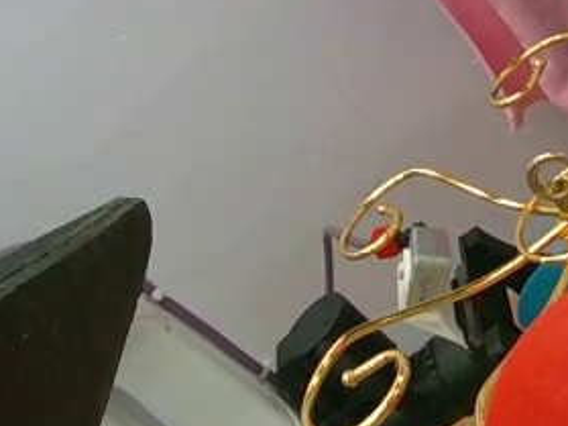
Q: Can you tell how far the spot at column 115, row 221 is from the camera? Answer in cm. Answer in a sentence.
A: From the lens, the spot at column 115, row 221 is about 14.5 centimetres away.
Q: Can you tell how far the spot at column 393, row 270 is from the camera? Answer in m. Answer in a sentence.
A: Along the camera's viewing axis, the spot at column 393, row 270 is 0.919 metres out.
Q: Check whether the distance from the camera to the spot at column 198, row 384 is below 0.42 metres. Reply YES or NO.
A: NO
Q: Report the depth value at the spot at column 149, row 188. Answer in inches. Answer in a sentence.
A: The camera sees the spot at column 149, row 188 at a depth of 34.1 inches.
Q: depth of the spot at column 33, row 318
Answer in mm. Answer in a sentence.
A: The distance from the camera to the spot at column 33, row 318 is 116 millimetres.
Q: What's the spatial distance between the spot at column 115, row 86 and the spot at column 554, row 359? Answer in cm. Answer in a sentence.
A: The direct distance between the spot at column 115, row 86 and the spot at column 554, row 359 works out to 69.1 centimetres.
